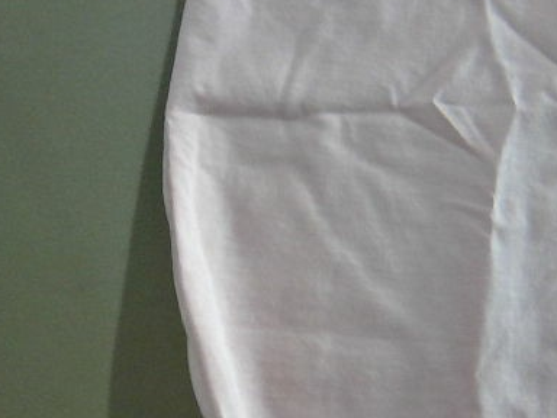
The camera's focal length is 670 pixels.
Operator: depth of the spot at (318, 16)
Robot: 8.3 in
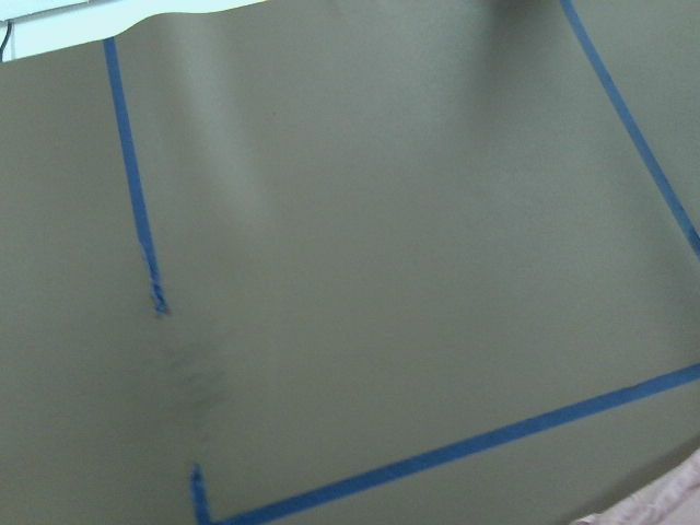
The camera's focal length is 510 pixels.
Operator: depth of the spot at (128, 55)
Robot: 17.2 in
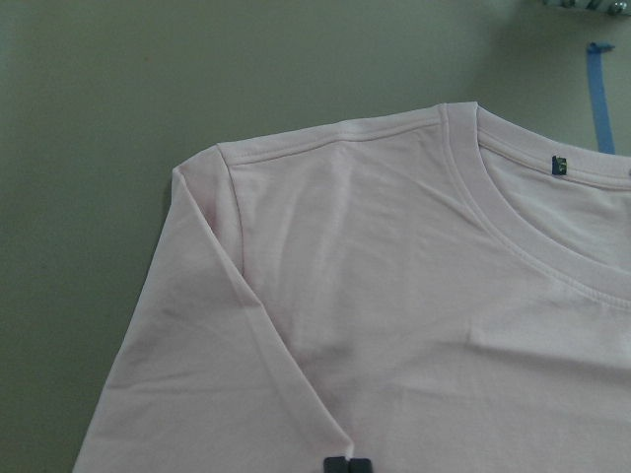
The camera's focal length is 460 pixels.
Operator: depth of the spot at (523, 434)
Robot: 8.0 in
